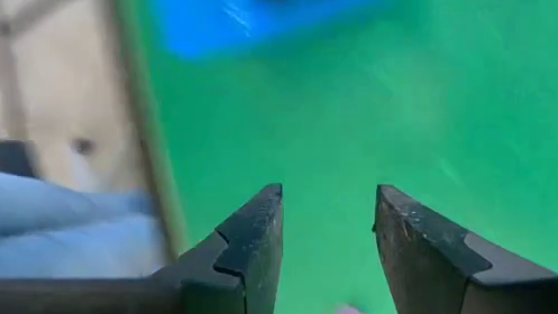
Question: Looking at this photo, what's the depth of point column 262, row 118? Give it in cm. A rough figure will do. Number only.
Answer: 23

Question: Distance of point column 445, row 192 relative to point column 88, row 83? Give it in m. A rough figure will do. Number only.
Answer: 1.60

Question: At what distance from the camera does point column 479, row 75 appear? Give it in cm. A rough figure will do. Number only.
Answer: 17

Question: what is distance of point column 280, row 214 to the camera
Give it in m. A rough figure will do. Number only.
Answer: 0.09

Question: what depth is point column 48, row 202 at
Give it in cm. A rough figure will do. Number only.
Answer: 77

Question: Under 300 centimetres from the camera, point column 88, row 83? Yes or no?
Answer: Yes.

